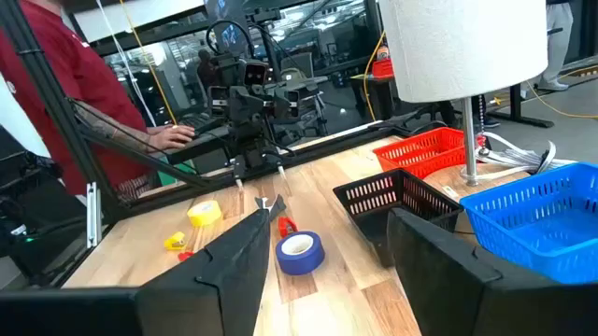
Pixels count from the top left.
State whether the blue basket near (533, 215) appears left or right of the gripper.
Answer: Right.
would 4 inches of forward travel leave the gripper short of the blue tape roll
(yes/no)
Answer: Yes.
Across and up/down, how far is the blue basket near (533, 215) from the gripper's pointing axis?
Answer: 9.8 inches right; 4.5 inches down.
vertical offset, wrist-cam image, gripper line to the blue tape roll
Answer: 7.1 inches down.
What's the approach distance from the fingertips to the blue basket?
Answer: ~8.1 inches.
